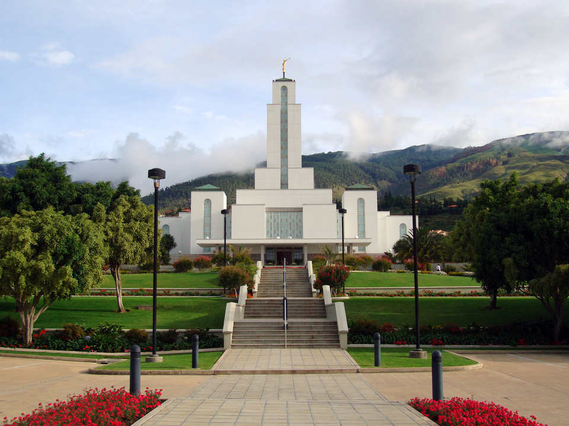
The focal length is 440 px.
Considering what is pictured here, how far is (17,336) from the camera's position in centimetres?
1722

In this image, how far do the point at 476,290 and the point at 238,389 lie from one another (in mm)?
22980

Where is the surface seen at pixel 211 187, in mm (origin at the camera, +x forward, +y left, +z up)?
(59938, 10029, 3532)

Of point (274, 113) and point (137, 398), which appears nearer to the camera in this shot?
point (137, 398)

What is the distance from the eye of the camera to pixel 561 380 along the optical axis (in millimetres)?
11016

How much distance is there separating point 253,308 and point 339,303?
4701mm

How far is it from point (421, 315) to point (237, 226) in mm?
33769

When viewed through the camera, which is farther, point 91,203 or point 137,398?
point 91,203

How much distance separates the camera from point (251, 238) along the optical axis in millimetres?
50719

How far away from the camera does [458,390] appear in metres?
9.75

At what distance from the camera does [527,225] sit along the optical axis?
57.8 feet

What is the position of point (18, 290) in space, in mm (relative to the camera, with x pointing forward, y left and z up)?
(16609, 10093, -2959)

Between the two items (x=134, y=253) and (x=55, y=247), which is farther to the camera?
(x=134, y=253)

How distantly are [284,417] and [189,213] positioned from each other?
55069mm

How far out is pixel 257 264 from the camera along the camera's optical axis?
30.5 m

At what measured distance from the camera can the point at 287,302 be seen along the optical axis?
68.7 feet

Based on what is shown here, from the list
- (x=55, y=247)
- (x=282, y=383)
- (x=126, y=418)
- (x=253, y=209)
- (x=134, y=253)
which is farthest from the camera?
(x=253, y=209)

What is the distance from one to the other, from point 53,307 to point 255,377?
14.6m

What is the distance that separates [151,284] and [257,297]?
9129 millimetres

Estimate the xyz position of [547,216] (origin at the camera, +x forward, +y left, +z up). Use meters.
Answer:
(17.09, -10.27, -0.15)

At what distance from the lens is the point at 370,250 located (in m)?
56.2

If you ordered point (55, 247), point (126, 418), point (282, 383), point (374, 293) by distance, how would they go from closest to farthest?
1. point (126, 418)
2. point (282, 383)
3. point (55, 247)
4. point (374, 293)

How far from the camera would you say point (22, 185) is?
23.4 metres
